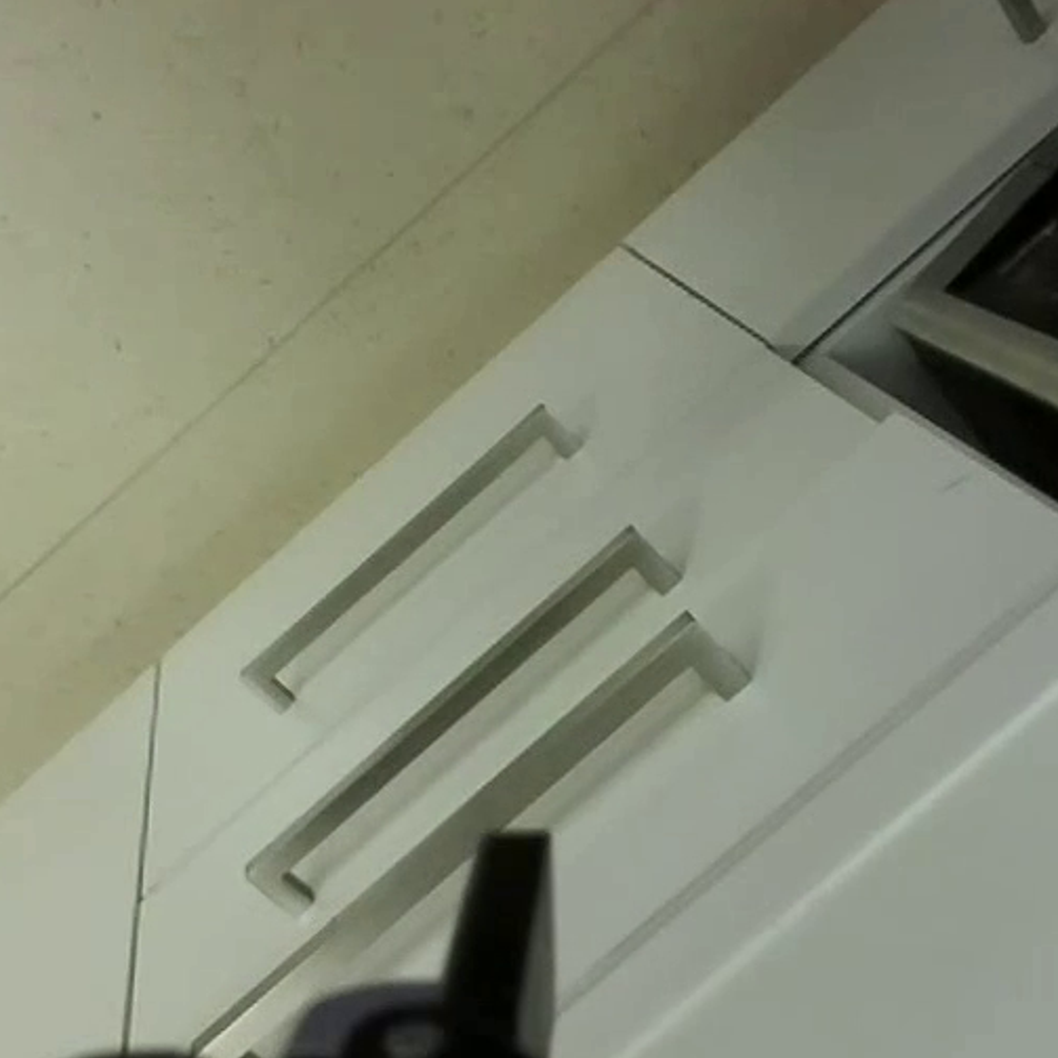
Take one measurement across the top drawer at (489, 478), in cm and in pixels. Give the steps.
Physical span: about 45.7 cm
Endpoints: (155, 764), (697, 301)
Span in pixels = sqrt((697 - 155)^2 + (764 - 301)^2) = 713 px
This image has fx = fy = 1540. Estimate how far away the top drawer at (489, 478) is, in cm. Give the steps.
Depth = focal length * physical span / span in pixels = 1540 * 45.7 / 713 = 98.7 cm
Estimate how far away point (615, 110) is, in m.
1.20
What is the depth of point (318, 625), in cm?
90.4
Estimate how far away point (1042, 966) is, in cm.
47.8
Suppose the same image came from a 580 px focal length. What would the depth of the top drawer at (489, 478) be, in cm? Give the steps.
Depth = focal length * physical span / span in pixels = 580 * 45.7 / 713 = 37.2 cm
